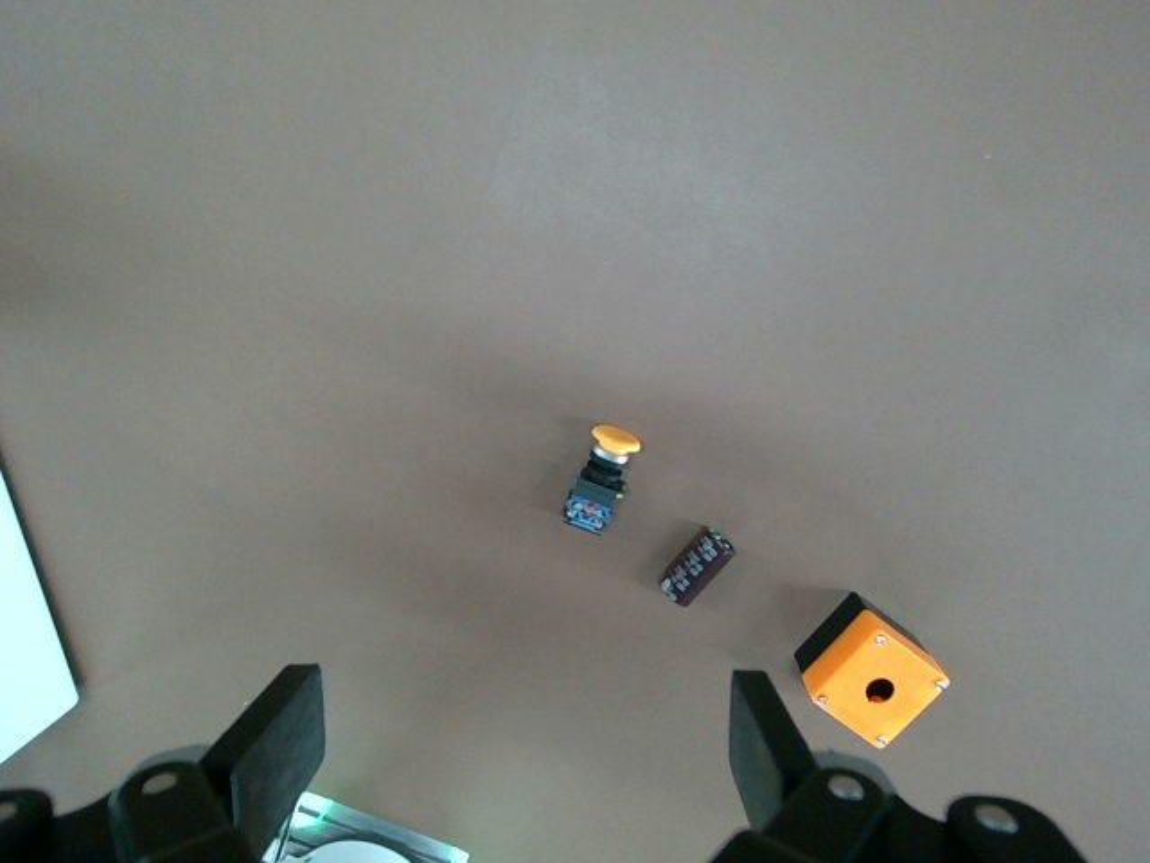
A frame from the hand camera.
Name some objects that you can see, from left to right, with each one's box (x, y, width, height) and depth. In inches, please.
- white panel: [0, 475, 79, 287], 23.7 in
- black terminal block: [659, 527, 76, 79], 21.4 in
- yellow push button switch: [794, 593, 157, 155], 20.5 in

